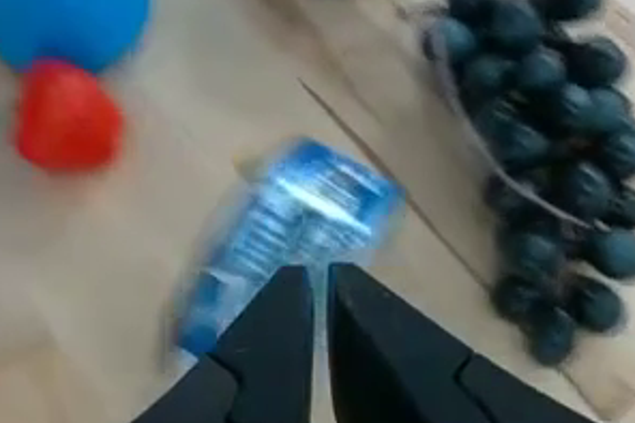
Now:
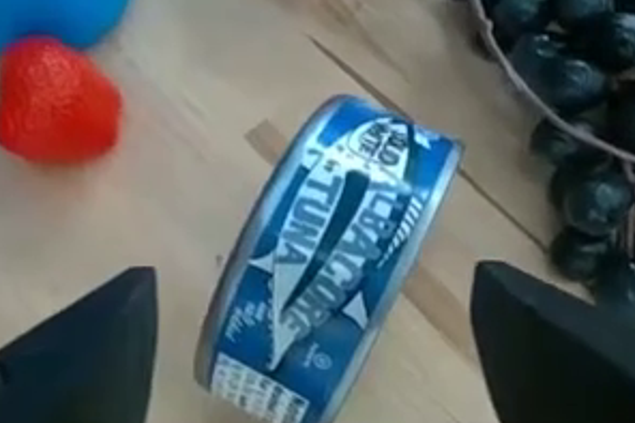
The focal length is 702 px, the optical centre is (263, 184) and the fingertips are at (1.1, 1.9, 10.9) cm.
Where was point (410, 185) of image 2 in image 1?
[358, 225]
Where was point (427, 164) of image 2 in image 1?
[376, 208]
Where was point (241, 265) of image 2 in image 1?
[204, 273]
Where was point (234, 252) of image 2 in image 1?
[208, 263]
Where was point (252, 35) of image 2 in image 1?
[249, 73]
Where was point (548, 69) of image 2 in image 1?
[501, 131]
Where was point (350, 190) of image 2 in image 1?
[305, 223]
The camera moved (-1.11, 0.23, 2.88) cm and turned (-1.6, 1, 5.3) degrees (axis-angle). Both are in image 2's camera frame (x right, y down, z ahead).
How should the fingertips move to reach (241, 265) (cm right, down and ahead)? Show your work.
In image 1: (204, 273)
Lens distortion: small
Corrected for the turn = (204, 273) rotated by (1.6, -1, -5.3) degrees = (199, 259)
Disparity in x = 199 - 241 = -42 px
Pixels from centre = 199 - 263 = -64 px
Depth = (focal length * move right - pixels from centre * move ahead) / disparity = (702 * (-1.11) - (-64) * 2.88) / (-42) = (-779.22 - (-184.32)) / (-42) = -594.9 / (-42) = 14.2 cm
Right of the camera = (x - centre x) * depth / focal length = (241 - 263) * 14.2 / 702 = -0.4 cm
Down from the camera = (y - centre y) * depth / focal length = (265 - 184) * 14.2 / 702 = 1.6 cm
Offset = (right, down, depth) - fingertips = (-0.4, 1.6, 14.2) - (1.1, 1.9, 10.9) = (-1.5, -0.3, 3.3) cm
Is that point where the fingertips would close? no
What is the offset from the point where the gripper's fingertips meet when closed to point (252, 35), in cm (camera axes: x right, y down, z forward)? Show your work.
In image 1: (249, 73)
Lens distortion: small
Corrected for the turn = (249, 73) rotated by (1.6, -1, -5.3) degrees = (225, 55)
Disparity in x = 225 - 252 = -27 px
Pixels from centre = 225 - 263 = -38 px
Depth = (focal length * move right - pixels from centre * move ahead) / disparity = (702 * (-1.11) - (-38) * 2.88) / (-27) = (-779.22 - (-109.44)) / (-27) = -669.78 / (-27) = 24.8 cm
Right of the camera = (x - centre x) * depth / focal length = (252 - 263) * 24.8 / 702 = -0.4 cm
Down from the camera = (y - centre y) * depth / focal length = (35 - 184) * 24.8 / 702 = -5.3 cm
Offset = (right, down, depth) - fingertips = (-0.4, -5.3, 24.8) - (1.1, 1.9, 10.9) = (-1.5, -7.2, 13.9) cm
Is that point where the fingertips would close? no
